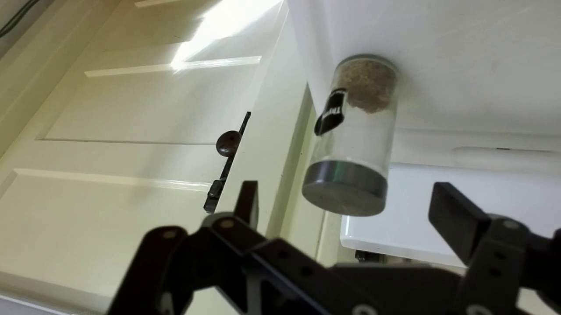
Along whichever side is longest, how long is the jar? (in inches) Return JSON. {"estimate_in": 3.9}
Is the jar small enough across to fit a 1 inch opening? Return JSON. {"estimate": false}
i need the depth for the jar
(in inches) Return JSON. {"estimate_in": 6.9}
